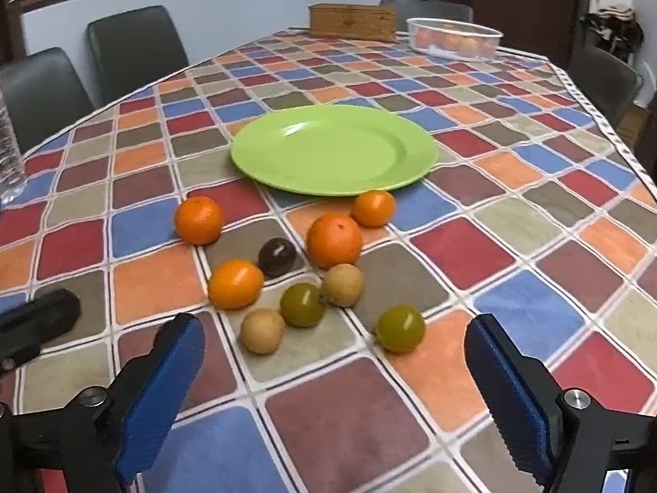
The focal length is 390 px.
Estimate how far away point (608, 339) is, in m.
0.216
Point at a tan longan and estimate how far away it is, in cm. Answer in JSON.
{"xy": [261, 331], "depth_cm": 20.9}
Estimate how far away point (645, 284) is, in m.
0.256
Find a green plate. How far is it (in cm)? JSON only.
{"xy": [334, 147], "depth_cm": 43.4}
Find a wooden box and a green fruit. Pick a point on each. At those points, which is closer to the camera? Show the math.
Wooden box: pixel (351, 22), depth: about 103.3 cm
Green fruit: pixel (302, 305), depth: about 22.5 cm
Comparison: 22.5 < 103.3
Closer to the camera: green fruit
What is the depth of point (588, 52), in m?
0.784
